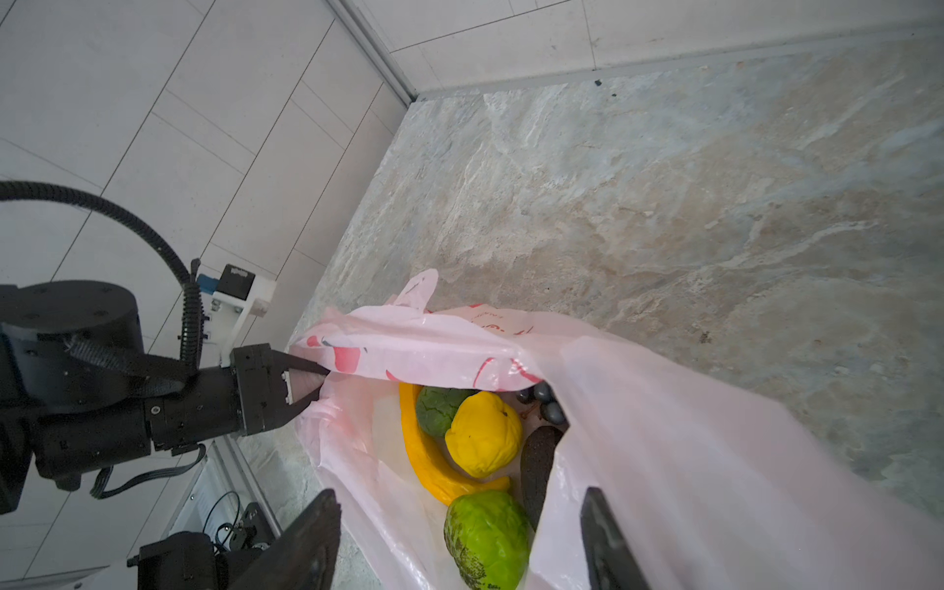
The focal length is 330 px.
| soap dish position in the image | soap dish not visible |
